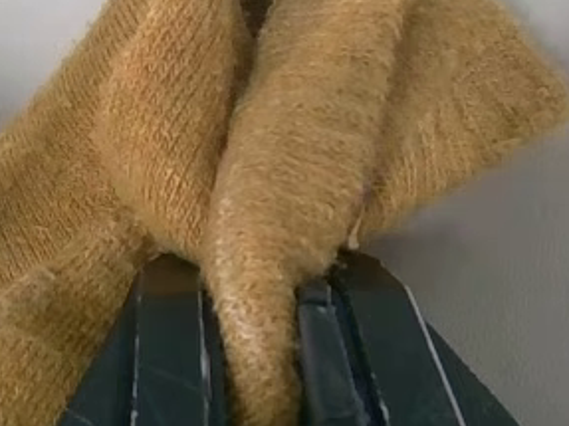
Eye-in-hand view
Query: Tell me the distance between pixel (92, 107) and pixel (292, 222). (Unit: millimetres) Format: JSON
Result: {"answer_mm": 42}
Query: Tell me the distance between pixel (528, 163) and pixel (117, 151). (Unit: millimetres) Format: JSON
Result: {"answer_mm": 51}
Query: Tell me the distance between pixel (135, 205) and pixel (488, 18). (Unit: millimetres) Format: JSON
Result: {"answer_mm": 49}
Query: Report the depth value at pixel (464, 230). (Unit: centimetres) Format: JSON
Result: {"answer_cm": 10.1}
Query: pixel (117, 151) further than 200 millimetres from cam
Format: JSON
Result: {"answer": false}
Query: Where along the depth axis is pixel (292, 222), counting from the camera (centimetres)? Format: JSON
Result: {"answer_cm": 7.8}
